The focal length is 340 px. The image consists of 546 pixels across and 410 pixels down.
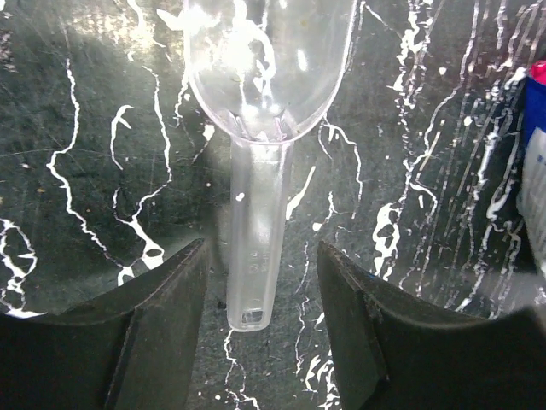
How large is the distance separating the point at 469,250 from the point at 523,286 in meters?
0.14

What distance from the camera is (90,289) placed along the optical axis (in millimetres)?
159

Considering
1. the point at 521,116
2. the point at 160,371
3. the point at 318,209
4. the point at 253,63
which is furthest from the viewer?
the point at 521,116

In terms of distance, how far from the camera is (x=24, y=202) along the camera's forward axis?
135 mm

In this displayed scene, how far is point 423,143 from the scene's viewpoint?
22.4cm

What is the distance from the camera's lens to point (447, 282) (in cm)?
30.0

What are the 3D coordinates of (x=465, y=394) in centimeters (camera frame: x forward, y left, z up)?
(4.6, -2.8, -2.6)

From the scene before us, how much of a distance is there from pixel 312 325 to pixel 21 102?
21.1 cm

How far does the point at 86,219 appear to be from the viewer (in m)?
0.15

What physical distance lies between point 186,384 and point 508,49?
0.926 feet

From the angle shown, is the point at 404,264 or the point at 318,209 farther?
the point at 404,264

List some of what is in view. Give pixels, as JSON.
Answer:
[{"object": "clear scoop", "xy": [264, 60]}]

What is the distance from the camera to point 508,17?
0.715 feet

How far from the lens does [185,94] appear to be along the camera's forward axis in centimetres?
14.7

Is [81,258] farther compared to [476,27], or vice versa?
[476,27]

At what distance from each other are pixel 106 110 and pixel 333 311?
0.388 ft

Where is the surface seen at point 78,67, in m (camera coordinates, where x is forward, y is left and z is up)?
(0.127, 0.072, 0.054)

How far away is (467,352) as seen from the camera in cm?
4.5
